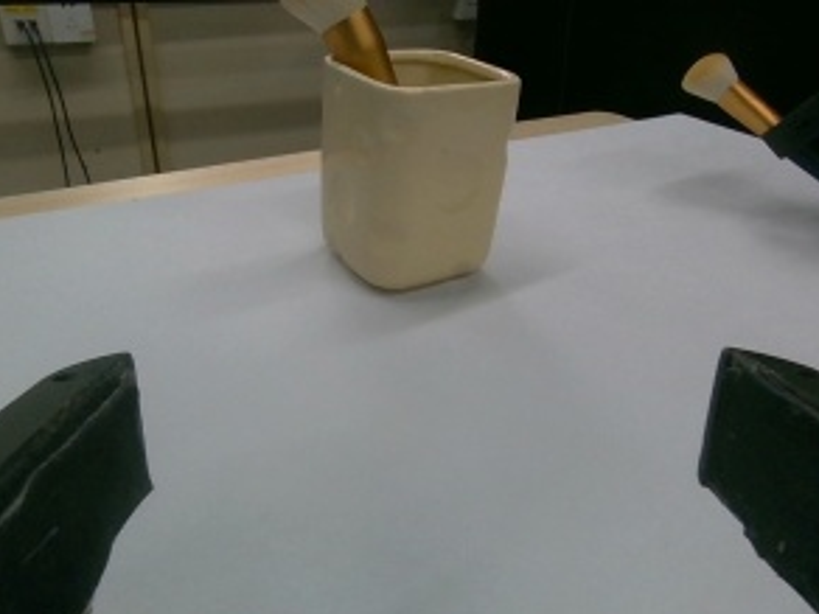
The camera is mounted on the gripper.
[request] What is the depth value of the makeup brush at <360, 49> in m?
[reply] I'd say 0.298 meters.
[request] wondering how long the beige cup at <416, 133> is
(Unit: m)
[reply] Around 0.133 meters, longest side.
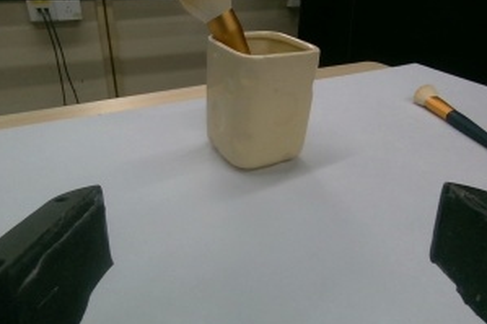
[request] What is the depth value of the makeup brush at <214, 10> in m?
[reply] I'd say 0.293 meters.
